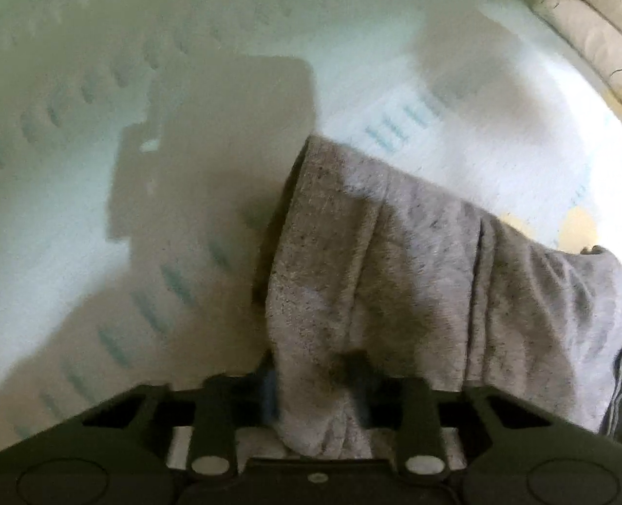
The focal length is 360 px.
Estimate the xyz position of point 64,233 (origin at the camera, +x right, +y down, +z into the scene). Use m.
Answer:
(-0.122, -0.012, 0.148)

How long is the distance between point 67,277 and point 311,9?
0.24m

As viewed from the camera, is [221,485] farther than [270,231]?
No

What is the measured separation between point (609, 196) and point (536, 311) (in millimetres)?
260

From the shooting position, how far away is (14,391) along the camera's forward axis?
11.8 cm

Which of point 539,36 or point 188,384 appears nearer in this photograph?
point 188,384

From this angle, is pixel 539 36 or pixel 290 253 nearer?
pixel 290 253

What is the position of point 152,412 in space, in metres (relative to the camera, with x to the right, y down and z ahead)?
(-0.039, 0.038, 0.076)

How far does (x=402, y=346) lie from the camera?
13.8 centimetres

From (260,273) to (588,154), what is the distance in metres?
0.37

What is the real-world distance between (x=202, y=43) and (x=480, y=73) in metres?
0.24

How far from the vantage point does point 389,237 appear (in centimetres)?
14.7

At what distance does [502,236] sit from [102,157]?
20.9 centimetres

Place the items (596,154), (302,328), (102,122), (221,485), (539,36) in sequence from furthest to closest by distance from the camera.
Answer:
(539,36), (596,154), (102,122), (302,328), (221,485)

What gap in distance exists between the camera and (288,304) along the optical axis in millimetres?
137

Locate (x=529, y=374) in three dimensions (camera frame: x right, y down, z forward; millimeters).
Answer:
(108, 58, 146)

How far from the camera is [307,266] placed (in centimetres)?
14.2

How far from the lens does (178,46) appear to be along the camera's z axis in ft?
0.63

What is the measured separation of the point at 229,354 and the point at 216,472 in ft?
0.34

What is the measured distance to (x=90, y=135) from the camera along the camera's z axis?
0.543 feet

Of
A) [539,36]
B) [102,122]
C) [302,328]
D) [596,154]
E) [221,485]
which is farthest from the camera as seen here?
[539,36]

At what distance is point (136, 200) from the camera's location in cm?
16.5

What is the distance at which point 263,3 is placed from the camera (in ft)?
0.72
